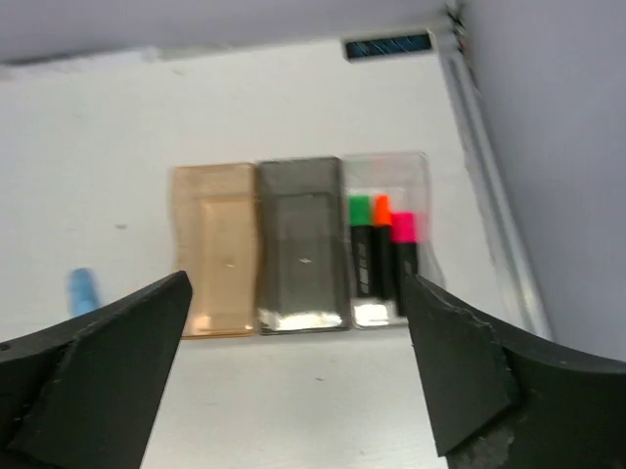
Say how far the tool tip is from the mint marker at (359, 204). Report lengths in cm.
25.5 cm
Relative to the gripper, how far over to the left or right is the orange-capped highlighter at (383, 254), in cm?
right 7.4 cm
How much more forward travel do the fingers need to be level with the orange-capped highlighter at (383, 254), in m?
0.142 m
